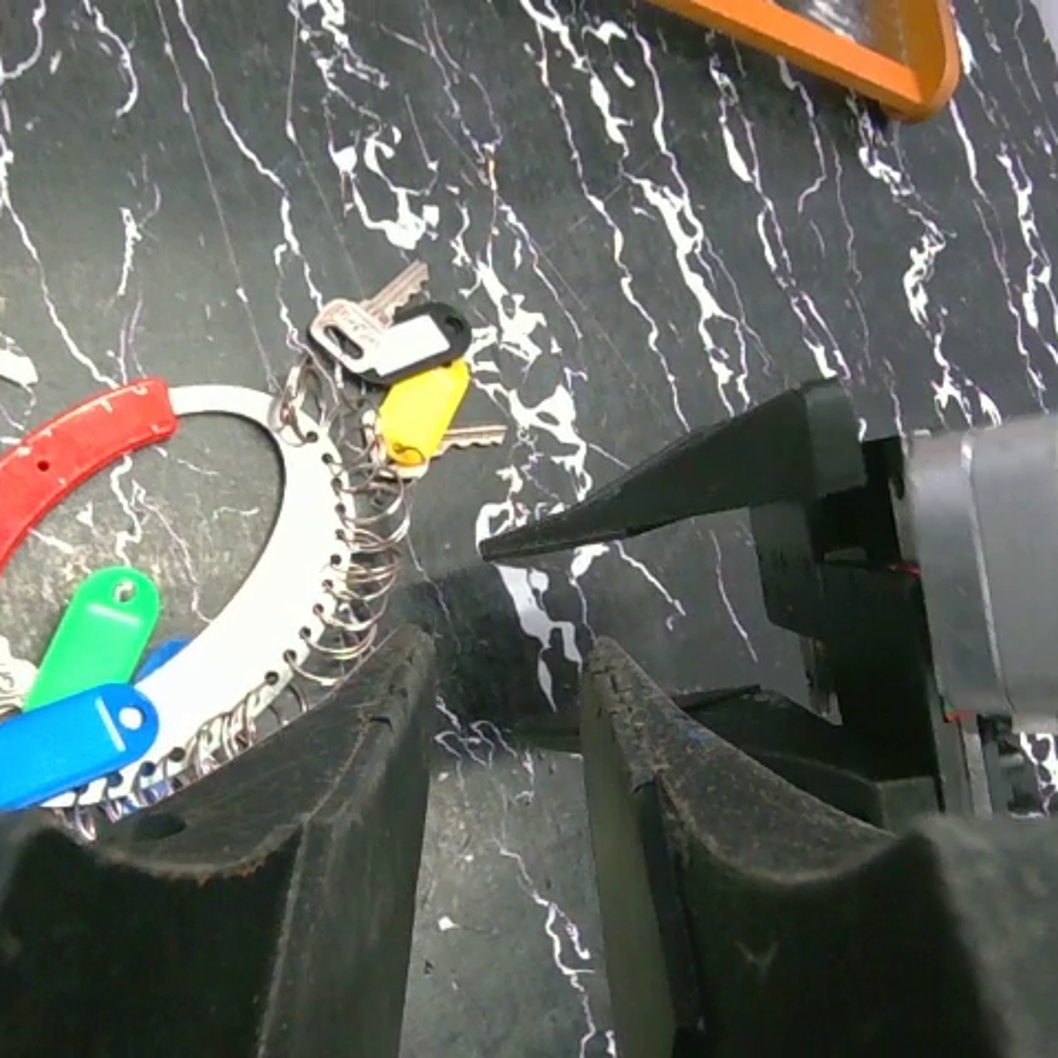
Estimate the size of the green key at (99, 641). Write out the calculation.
Real size ≈ 3.3 cm
Opposite edges: (75, 693), (133, 569)
Size in pixels = √((133 - 75)² + (693 - 569)²) = 137 px
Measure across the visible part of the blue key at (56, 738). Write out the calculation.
Real size ≈ 2.0 cm
Opposite edges: (43, 708), (76, 785)
Size in pixels = √((76 - 43)² + (785 - 708)²) = 84 px
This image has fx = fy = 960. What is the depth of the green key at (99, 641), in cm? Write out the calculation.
Depth = focal length × real size / size in pixels = 960 × 3.3 / 137 = 23.1 cm
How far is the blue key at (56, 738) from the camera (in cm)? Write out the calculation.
Depth = focal length × real size / size in pixels = 960 × 2.0 / 84 = 22.9 cm
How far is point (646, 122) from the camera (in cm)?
40.3
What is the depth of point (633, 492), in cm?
23.5
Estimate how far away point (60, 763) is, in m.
0.225
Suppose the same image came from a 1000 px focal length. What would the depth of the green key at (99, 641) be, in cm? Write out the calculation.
Depth = focal length × real size / size in pixels = 1000 × 3.3 / 137 = 24.1 cm
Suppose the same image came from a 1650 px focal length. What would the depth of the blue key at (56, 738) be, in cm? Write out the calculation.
Depth = focal length × real size / size in pixels = 1650 × 2.0 / 84 = 39.3 cm
